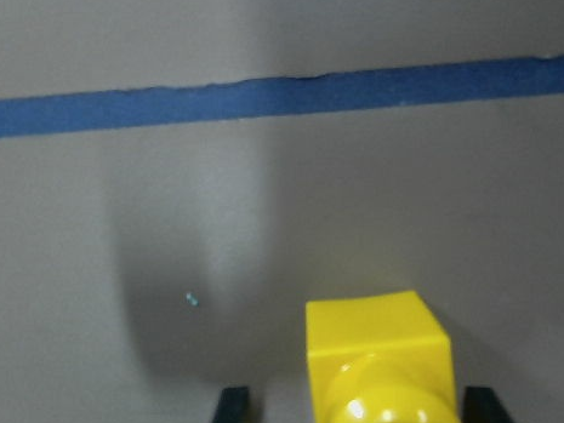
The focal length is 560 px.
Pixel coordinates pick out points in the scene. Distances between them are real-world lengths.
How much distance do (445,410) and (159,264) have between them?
8.7 cm

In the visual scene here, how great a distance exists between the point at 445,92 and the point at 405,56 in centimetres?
1.5

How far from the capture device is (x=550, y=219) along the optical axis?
0.152 metres

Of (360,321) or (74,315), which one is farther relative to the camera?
(74,315)

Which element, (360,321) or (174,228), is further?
(174,228)

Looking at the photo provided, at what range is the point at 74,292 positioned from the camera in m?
0.162

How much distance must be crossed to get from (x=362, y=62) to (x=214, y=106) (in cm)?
4.2

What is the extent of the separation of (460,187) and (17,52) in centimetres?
12.5

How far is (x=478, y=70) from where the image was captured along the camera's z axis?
148 millimetres

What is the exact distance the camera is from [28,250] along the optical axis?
6.34 inches

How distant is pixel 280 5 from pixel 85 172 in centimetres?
7.0

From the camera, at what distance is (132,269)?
16.0cm

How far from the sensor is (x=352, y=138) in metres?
0.152

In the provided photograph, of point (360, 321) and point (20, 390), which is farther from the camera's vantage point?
point (20, 390)

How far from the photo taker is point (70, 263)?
0.528 ft

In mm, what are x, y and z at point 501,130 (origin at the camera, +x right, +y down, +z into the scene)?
(60, -22, 150)

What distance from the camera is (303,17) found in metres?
0.149

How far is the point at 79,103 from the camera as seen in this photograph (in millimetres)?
155

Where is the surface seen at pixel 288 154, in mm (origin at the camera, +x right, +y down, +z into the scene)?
(2, -16, 154)

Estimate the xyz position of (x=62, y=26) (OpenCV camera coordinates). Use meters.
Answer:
(-0.058, -0.049, 0.153)

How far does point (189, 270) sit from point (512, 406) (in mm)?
101
